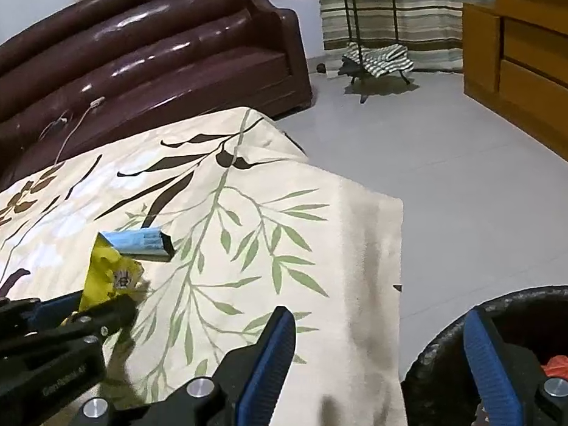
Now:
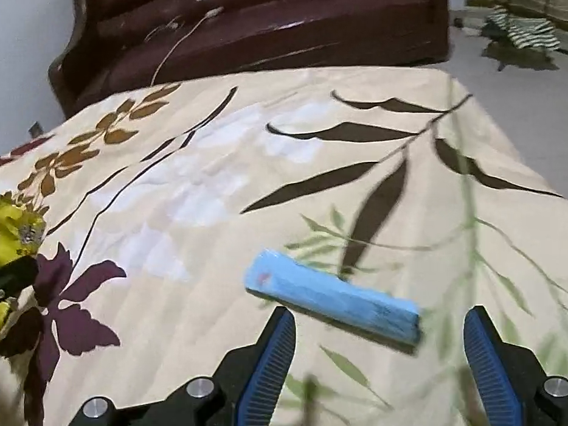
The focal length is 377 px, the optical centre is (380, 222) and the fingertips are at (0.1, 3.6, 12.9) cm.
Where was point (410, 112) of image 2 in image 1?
[209, 140]
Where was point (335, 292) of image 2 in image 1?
[128, 236]
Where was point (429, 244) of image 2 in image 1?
[191, 206]
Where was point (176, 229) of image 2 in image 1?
[57, 240]
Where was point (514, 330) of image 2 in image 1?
[228, 235]
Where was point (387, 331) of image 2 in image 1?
[151, 251]
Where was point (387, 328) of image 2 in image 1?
[149, 246]
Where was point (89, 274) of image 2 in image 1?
[9, 280]
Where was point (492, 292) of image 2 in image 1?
[220, 220]
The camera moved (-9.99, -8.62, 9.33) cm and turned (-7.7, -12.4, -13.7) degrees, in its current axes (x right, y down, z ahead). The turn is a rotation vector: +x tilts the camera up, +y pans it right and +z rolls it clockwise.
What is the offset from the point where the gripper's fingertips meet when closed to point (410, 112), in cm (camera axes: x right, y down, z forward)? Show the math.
Match in image 1: (209, 140)
Lens distortion: too large to triangulate
Depth ≈ 30.2 cm
Right of the camera ≈ 2.5 cm
Down from the camera ≈ -9.0 cm
From the fingertips = (right, down, depth) - fingertips = (2.5, -9.0, 30.2) - (0.1, 3.6, 12.9) = (2.4, -12.6, 17.3) cm
If I closed now, would that point be between the fingertips? no
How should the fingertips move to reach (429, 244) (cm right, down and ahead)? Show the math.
Match in image 1: (191, 206)
Lens distortion: too large to triangulate
Depth ≈ 18.6 cm
Right of the camera = (x - centre x) × depth / focal length = (429 - 380) × 18.6 / 377 = 2.4 cm
Down from the camera = (y - centre y) × depth / focal length = (244 - 222) × 18.6 / 377 = 1.1 cm
From the fingertips = (right, down, depth) - fingertips = (2.4, 1.1, 18.6) - (0.1, 3.6, 12.9) = (2.3, -2.5, 5.7) cm
If I closed now, would that point be between the fingertips? no
